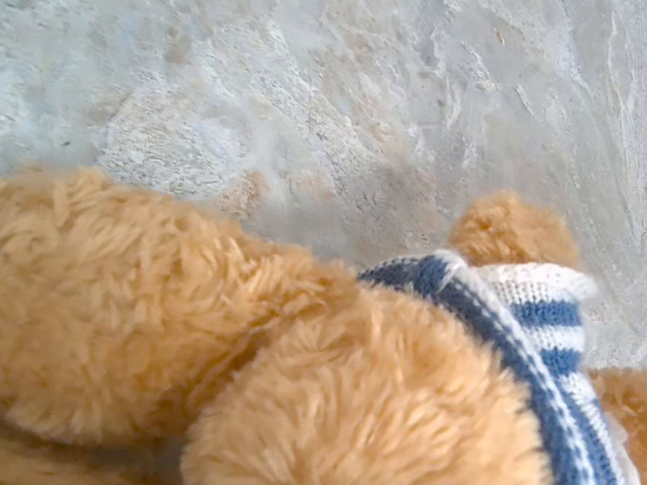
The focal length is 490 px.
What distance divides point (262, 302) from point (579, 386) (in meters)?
0.08

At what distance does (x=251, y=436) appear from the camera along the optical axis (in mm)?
88

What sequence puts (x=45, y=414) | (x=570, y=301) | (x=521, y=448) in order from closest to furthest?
(x=521, y=448)
(x=45, y=414)
(x=570, y=301)

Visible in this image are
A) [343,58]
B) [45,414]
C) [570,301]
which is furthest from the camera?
[343,58]

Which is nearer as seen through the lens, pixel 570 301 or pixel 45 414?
pixel 45 414

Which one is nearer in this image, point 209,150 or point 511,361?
point 511,361

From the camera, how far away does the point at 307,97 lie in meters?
0.26

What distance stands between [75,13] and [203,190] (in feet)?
0.25

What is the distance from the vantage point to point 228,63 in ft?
0.80

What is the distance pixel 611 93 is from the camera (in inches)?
15.71

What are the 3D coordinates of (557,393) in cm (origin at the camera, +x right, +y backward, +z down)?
(5.2, -10.0, 3.1)

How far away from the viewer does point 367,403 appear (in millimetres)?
89

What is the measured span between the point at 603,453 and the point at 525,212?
0.08 metres

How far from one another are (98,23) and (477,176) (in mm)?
195

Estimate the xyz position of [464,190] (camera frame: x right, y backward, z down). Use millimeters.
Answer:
(82, -284, -26)

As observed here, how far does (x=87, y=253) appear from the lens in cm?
12.0

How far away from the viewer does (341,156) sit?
25.4 cm

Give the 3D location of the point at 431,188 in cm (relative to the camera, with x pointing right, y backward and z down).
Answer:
(5.9, -27.3, -2.5)

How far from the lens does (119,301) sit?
0.12 m

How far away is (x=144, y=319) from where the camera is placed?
0.378ft

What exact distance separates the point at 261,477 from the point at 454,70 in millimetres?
283

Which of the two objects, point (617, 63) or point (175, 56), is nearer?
point (175, 56)

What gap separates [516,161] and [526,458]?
0.836 feet
